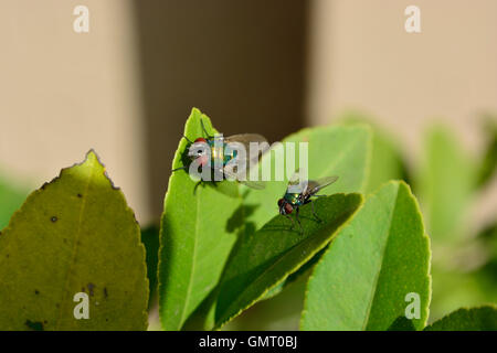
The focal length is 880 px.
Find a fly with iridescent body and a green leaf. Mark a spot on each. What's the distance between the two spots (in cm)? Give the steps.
Fly with iridescent body: at (224, 154), depth ≈ 11.5 cm
Green leaf: at (194, 235), depth ≈ 10.9 cm
Difference across the image ≈ 1.1 cm
Depth difference = 11.5 - 10.9 = 0.6 cm
Straight-line distance = sqrt(difference across the image^2 + depth difference^2) = sqrt(1.1^2 + 0.6^2) = 1.3 cm
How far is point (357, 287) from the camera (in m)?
0.11
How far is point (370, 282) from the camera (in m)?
0.11
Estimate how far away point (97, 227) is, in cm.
9.7
